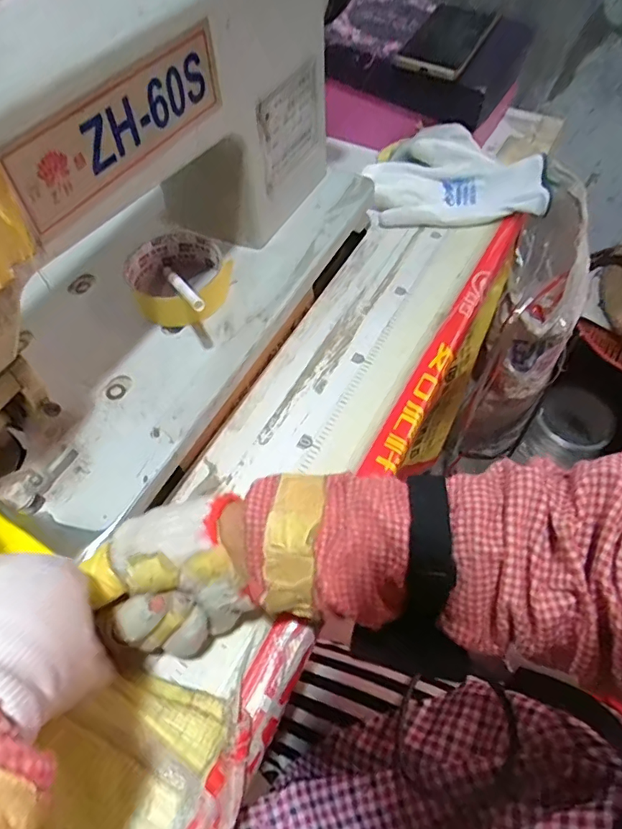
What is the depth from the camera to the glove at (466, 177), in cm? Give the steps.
Opposite edges: (373, 189), (545, 163)
Actual size across the view ≈ 20.3 cm
Size in pixels = √((545 - 373)² + (189 - 163)²) = 174 px
Focal length ≈ 500 px
Distance = focal length · actual size / size in pixels = 500 · 20.3 / 174 = 58.3 cm
